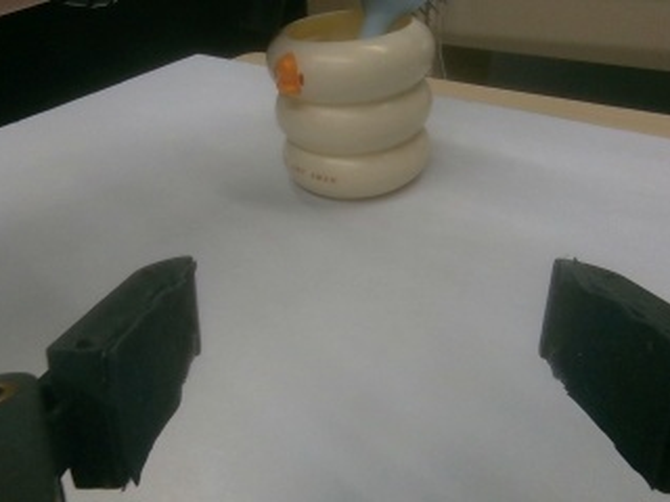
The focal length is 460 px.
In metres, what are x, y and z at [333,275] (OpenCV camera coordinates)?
(-0.001, 0.013, 0.251)

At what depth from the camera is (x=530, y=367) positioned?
0.646 feet

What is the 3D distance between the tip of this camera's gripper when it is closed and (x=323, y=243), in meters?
0.162

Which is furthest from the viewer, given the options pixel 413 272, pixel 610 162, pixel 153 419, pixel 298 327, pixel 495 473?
pixel 610 162

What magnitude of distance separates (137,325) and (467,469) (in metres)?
0.142

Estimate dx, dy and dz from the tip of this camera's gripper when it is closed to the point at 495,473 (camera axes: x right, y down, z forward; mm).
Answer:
(51, 74, 51)

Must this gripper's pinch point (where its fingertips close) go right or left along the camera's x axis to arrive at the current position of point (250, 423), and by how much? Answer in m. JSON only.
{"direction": "left", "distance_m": 0.042}

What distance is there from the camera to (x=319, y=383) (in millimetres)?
198

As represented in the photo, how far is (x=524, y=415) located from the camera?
0.180 meters

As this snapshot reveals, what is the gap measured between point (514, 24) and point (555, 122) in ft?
4.520

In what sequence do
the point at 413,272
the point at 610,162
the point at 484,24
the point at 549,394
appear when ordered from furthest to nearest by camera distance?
1. the point at 484,24
2. the point at 610,162
3. the point at 413,272
4. the point at 549,394

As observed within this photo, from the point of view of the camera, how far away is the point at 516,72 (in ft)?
5.642

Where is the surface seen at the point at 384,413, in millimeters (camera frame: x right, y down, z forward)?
(20, 66, 185)

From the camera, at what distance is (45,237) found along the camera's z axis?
300mm

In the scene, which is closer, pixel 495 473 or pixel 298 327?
pixel 495 473

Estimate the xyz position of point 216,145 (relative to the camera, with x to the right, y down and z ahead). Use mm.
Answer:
(-102, -91, 390)

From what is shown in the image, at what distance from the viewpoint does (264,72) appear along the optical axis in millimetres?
529

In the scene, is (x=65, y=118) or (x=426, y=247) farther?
(x=65, y=118)

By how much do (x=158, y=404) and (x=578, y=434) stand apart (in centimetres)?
16.2

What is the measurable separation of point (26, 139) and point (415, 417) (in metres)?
0.445

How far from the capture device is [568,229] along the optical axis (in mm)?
268

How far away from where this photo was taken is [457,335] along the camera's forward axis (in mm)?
213

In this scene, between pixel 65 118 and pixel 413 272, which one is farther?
pixel 65 118

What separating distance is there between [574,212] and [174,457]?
0.256 meters

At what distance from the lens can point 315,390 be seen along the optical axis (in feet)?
0.643

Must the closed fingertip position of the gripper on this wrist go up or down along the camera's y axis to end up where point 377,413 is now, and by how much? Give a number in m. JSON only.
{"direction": "down", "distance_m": 0.060}

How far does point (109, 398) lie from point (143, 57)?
2.851ft
